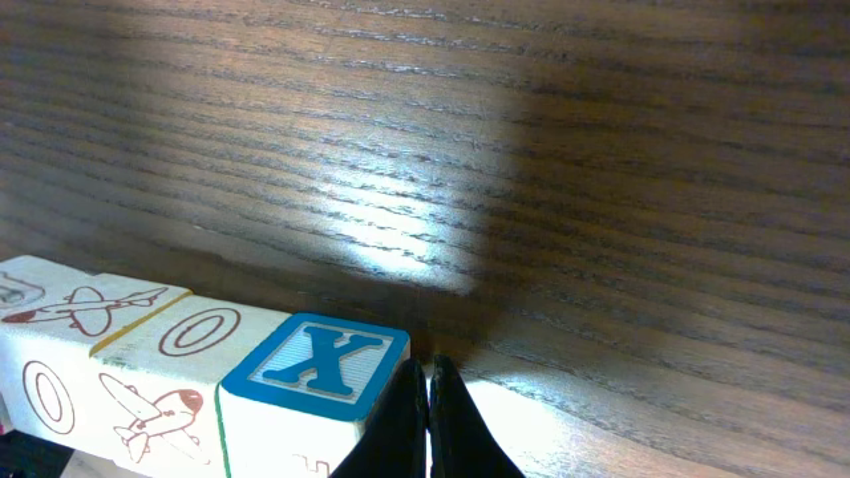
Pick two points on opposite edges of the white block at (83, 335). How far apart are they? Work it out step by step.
Real size ≈ 4.1 cm
Edges: (64, 443), (95, 276)
Size in the image = √((95 - 64)² + (443 - 276)²) = 170 px
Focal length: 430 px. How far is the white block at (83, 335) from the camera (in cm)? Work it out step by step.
Distance from the camera = focal length · real size / size in the image = 430 · 4.1 / 170 = 10.4 cm
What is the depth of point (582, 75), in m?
0.074
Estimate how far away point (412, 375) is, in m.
0.082
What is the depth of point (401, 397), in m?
0.073
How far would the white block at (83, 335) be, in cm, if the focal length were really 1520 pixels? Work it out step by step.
Distance from the camera = focal length · real size / size in the image = 1520 · 4.1 / 170 = 36.7 cm
